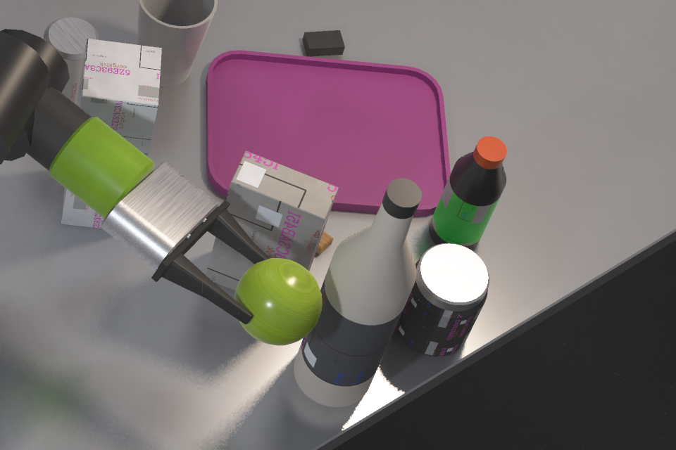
Has the box near (272,216) got more than 100 centimetres of space between it and the camera?
Answer:
Yes
I'd like the distance from the camera to the jar near (443,300). Don't use digits.
Answer:
One hundred eighty-six centimetres
Range to pixel (346,208)? Don't use digits.
Answer:
Two hundred one centimetres
What's the z-distance of the tray near (329,124) from the camera? Don't use digits.
Answer:
Two hundred seven centimetres
Compute the depth of the block near (323,43) in camera coordinates. Don't use digits.
Answer:
Two hundred twelve centimetres
Please verify whether the lens is less than 90 centimetres from pixel (588,48).
Answer:
No
Check the photo: how much farther is pixel (381,88) than pixel (285,278)? Don't use digits.
Answer:
Forty-two centimetres
